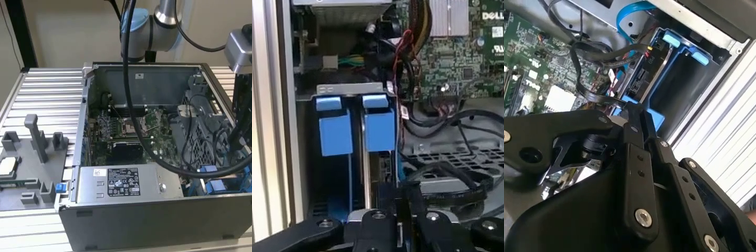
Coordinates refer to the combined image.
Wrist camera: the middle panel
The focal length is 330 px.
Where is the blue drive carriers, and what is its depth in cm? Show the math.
Position in the image: (335, 133)
Opposite edges: (331, 97), (338, 154)
Apparent size = √((338 - 331)² + (154 - 97)²) = 57 px
Physical size ≈ 4.0 cm
Distance from the camera = focal length × physical size / apparent size = 330 × 4.0 / 57 = 23.2 cm
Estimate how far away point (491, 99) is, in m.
0.387
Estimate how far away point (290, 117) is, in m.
0.204
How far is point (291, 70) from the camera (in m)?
0.202
